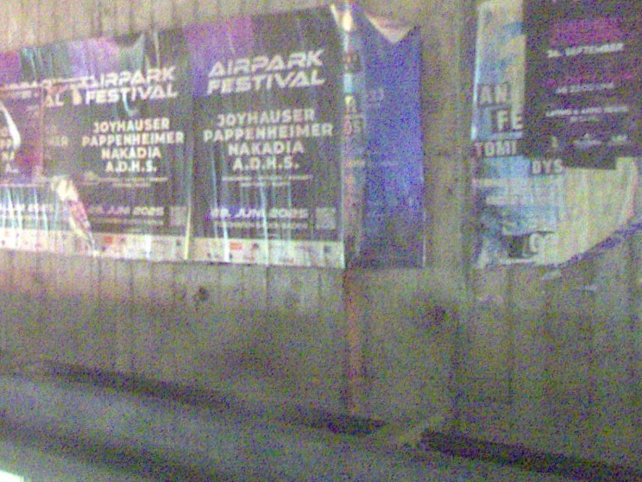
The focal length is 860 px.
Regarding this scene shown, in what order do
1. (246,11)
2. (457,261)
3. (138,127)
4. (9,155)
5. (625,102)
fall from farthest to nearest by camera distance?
(9,155) → (138,127) → (246,11) → (457,261) → (625,102)

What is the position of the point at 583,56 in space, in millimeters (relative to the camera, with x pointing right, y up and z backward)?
(686, 490, -2524)

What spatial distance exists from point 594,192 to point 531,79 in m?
0.34

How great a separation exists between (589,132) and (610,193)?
0.54ft

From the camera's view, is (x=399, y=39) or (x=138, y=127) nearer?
(x=399, y=39)

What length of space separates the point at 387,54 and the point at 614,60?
65cm

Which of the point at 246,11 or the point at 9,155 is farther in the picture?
the point at 9,155

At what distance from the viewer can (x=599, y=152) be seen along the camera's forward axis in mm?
2515

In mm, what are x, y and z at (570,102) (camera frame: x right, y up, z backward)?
(657, 373, -2548)

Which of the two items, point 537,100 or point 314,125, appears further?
point 314,125

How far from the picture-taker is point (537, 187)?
8.55 feet

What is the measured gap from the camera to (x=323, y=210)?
2.86 metres

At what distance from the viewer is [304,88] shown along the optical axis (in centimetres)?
289

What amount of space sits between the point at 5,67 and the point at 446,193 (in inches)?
76.1

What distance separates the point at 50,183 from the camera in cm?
337

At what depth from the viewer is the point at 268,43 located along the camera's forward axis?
2913mm

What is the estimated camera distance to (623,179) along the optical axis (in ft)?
8.25

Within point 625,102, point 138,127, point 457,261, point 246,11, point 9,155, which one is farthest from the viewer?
point 9,155

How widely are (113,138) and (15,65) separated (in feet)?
2.11

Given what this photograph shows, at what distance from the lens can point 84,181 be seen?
3.30 m

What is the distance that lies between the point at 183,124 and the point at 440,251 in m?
1.01

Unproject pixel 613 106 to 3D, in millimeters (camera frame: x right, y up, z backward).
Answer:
(751, 353, -2510)

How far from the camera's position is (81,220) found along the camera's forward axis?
3.27m
